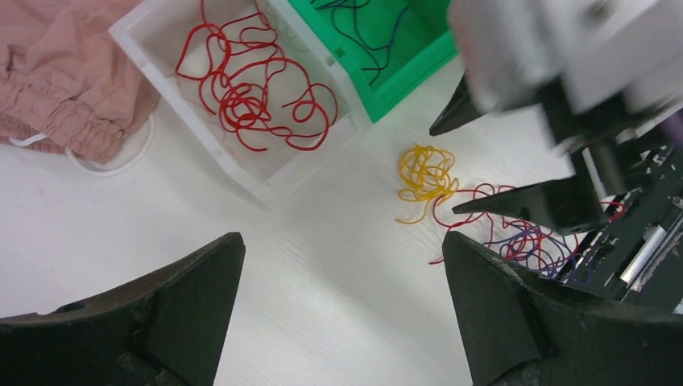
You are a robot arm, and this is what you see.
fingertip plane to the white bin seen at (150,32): 19.7 centimetres
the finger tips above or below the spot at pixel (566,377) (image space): above
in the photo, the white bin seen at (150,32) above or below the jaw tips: above
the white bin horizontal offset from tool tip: 15.5 centimetres to the left
